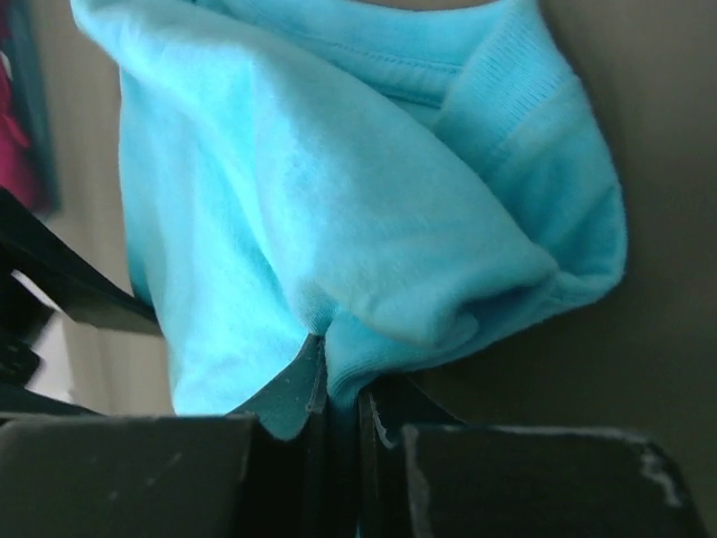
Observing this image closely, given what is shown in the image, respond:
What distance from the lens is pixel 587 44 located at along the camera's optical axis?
8.5 cm

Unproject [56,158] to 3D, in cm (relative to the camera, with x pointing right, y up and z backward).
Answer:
(-33.0, 12.5, -47.4)

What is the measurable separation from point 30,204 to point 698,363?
658 millimetres

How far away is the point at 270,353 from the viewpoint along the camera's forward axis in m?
0.159

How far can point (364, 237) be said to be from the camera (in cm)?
9.9

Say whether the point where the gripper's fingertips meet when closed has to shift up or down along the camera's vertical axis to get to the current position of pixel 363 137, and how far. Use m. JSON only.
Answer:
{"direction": "up", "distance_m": 0.052}

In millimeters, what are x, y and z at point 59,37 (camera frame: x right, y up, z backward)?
(-254, 200, -369)

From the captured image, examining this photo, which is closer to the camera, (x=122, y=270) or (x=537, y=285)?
(x=537, y=285)

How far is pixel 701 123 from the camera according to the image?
0.074 metres

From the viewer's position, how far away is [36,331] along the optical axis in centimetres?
26.8

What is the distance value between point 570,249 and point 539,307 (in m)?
0.015

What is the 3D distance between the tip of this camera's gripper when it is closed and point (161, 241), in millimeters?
110

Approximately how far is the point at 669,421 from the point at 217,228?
149 mm

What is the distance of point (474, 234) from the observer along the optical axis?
94 millimetres

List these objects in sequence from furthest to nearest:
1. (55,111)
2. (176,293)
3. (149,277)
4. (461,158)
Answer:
(55,111), (149,277), (176,293), (461,158)

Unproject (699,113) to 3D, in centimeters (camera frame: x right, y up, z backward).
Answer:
(5.8, 2.7, -7.4)

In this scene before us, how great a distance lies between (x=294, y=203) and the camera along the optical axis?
10.9cm

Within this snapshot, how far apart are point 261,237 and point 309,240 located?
1.98 inches

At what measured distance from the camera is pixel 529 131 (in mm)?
96

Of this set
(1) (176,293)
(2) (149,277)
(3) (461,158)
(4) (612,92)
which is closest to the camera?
(4) (612,92)

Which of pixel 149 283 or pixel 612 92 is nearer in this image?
pixel 612 92

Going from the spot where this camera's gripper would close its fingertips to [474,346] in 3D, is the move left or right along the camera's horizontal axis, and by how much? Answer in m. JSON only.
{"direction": "right", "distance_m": 0.032}

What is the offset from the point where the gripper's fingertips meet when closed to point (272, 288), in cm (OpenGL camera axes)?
(-2.7, 1.5, -0.6)

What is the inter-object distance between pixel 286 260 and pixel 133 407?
1.338ft

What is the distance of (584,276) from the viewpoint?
0.094 meters

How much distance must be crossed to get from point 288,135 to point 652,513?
10.0 cm

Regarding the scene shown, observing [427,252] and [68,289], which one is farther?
[68,289]
